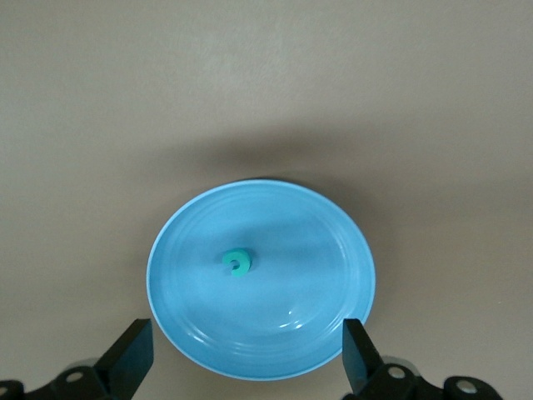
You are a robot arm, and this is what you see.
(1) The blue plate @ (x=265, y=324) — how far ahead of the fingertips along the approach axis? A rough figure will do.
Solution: Looks like 14 centimeters.
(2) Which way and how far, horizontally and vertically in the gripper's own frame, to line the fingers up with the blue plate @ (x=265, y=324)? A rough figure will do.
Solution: It's 1 centimeter right and 7 centimeters down.
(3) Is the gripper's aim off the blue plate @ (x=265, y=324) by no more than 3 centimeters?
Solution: no
